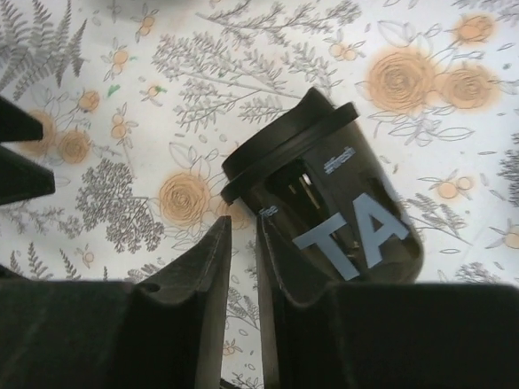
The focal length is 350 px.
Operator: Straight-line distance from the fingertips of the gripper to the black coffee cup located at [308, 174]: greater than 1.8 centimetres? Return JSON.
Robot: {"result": true}
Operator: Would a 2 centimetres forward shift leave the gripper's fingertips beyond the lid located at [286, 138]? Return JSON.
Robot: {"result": false}
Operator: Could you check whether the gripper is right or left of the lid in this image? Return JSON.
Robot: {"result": "left"}
